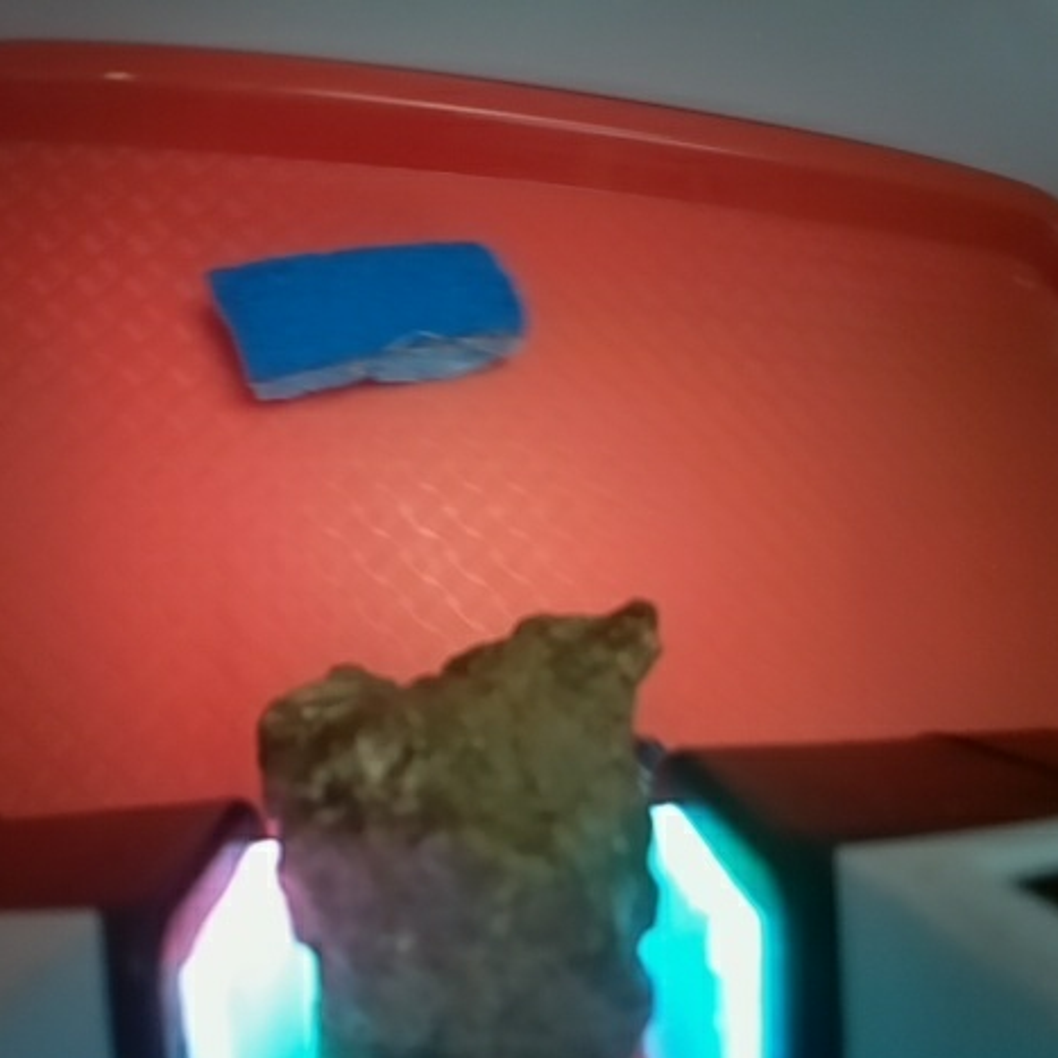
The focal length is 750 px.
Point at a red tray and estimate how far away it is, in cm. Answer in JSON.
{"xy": [823, 406], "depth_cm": 21.4}
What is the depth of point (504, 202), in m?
0.20
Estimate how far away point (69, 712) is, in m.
0.16
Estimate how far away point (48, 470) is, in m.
0.17
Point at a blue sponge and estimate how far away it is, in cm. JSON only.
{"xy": [395, 311], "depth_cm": 16.9}
